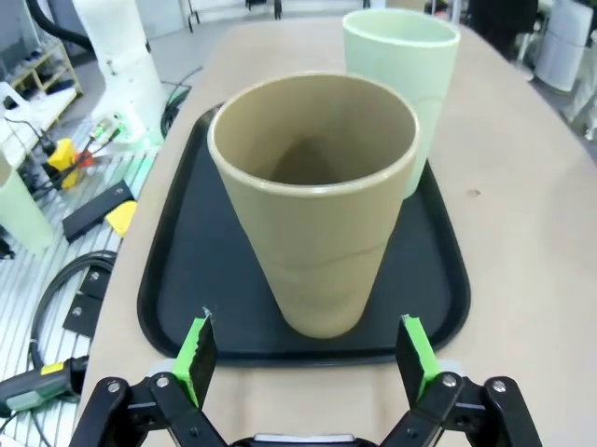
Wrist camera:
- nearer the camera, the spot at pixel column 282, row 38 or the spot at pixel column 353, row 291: spot at pixel column 353, row 291
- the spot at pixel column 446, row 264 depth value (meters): 0.262
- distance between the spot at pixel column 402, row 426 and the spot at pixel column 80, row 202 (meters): 0.678
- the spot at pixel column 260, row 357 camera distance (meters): 0.227
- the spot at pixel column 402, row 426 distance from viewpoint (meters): 0.073
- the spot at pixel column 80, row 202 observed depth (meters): 0.562
